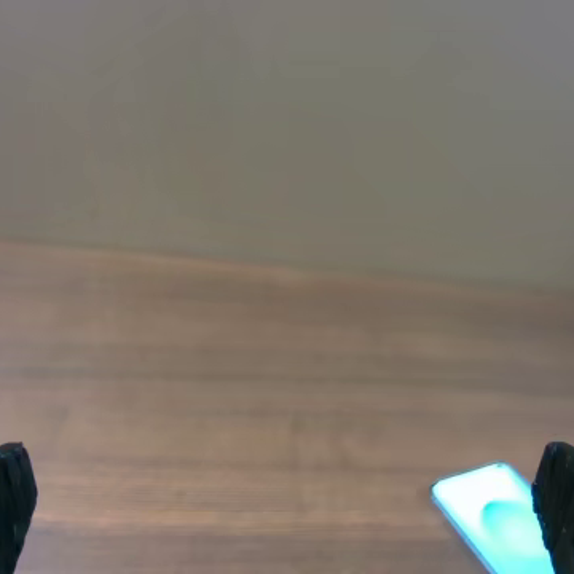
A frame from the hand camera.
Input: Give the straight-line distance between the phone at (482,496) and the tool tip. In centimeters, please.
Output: It measures 30 cm.
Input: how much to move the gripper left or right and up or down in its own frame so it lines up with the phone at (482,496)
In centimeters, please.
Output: It's 13 cm to the right and 20 cm down.
